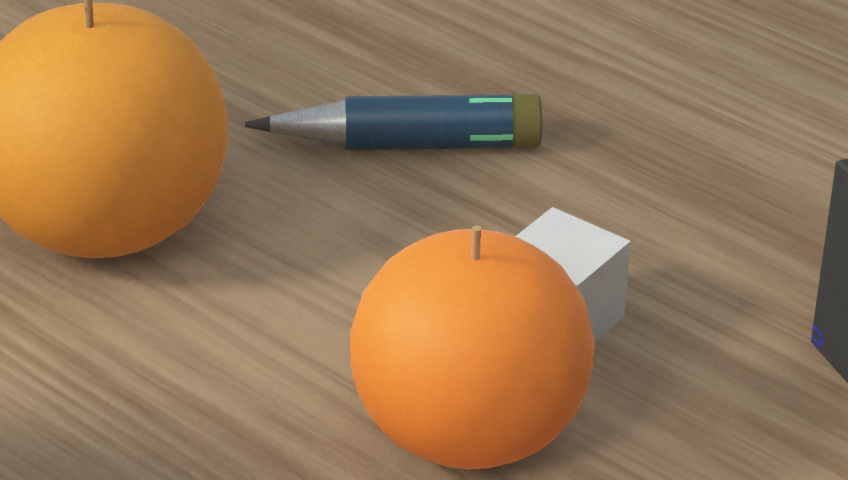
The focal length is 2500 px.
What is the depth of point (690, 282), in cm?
79.5
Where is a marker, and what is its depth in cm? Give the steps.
Position in the image: (416, 122)
Opposite edges: (245, 124), (541, 120)
Size in the image = √((541 - 245)² + (124 - 120)²) = 296 px
Physical size ≈ 10.0 cm
Distance = focal length × physical size / size in the image = 2500 × 10.0 / 296 = 84.5 cm
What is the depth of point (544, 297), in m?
0.690
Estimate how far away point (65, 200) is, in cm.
75.7
